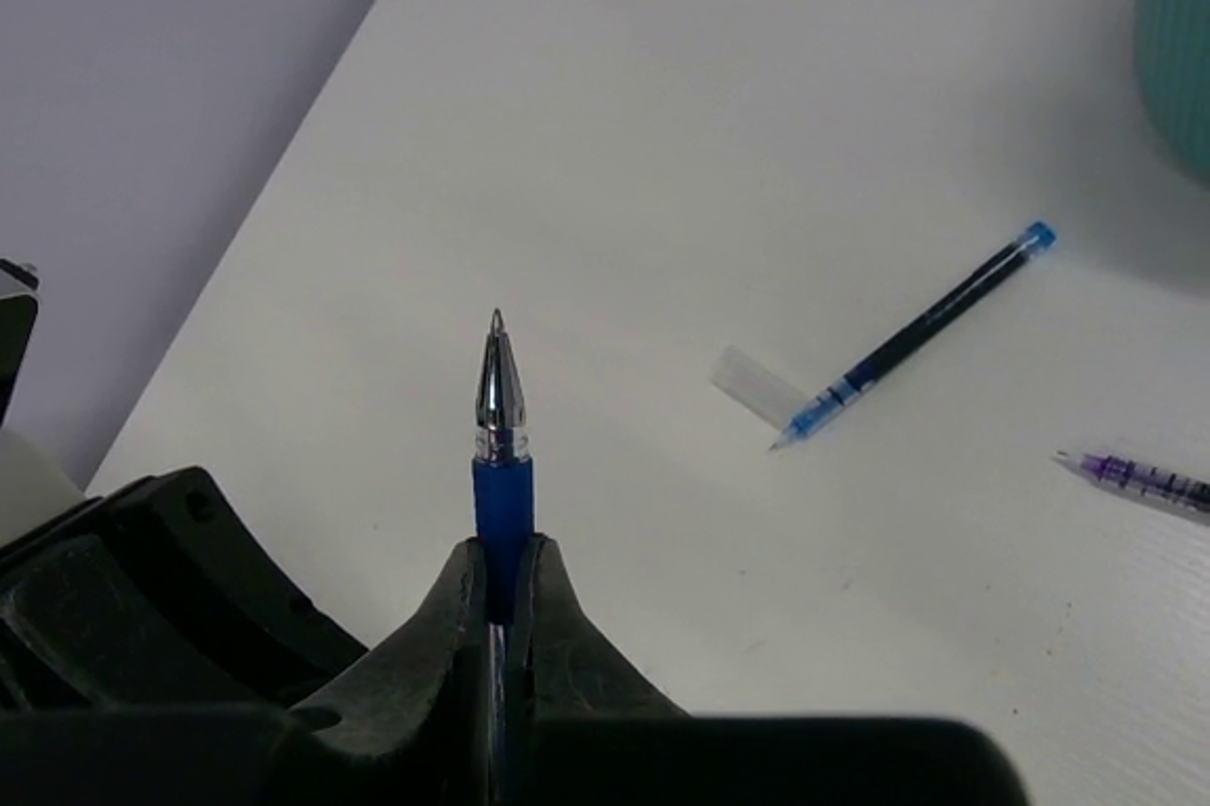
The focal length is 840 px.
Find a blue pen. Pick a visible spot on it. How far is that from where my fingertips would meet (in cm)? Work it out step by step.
Where the fingertips would meet: pixel (511, 562), depth ~ 14.9 cm
Blue pen: pixel (1038, 236), depth ~ 28.9 cm
Ahead = object depth - fingertip depth = 28.9 - 14.9 = 14.0 cm
Right of the fingertips ~ 18.0 cm
Down from the fingertips ~ -9.6 cm
Total distance = sqrt(ahead**2 + right**2 + down**2) = sqrt(14.0**2 + 18.0**2 + (-9.6)**2) = 24.7 cm
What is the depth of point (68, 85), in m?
0.50
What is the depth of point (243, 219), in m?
0.61
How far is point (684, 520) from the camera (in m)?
0.33
